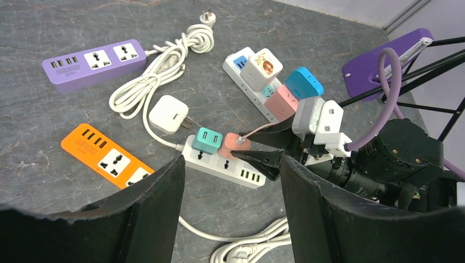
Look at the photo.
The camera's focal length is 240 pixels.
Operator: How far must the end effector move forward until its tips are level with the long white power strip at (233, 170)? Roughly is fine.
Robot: 0.14 m
